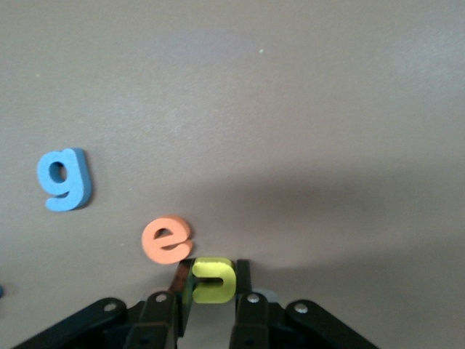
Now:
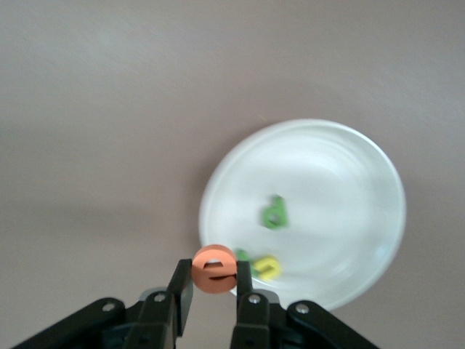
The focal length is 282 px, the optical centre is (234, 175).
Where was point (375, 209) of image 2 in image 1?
out of view
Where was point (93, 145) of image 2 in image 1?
[447, 127]
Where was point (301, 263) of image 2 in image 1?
out of view
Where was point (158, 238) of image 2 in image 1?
out of view
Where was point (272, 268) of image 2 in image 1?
out of view
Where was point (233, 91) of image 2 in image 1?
out of view
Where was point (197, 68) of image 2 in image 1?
out of view
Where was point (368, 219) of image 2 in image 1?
out of view
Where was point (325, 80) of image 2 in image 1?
out of view
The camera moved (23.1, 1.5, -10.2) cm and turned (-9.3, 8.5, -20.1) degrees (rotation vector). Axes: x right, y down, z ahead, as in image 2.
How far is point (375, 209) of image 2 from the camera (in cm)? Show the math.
In image 1: out of view, so can't triangulate
Depth ≈ 28.3 cm
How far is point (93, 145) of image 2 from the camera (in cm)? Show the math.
In image 1: (447, 127)
Lens distortion: small
With the camera's turn undone = (447, 127) rotated by (9.3, -8.5, 20.1) degrees = (402, 151)
Shift in x = 402 - 93 = 309 px
Pixels from centre = 402 - 234 = 168 px
Depth = (focal length · move right - pixels from centre · move ahead) / shift = (282 · 23.1 - 168 · (-10.2)) / 309 = (6514.2 - (-1713.6)) / 309 = 8227.8 / 309 = 26.6 cm
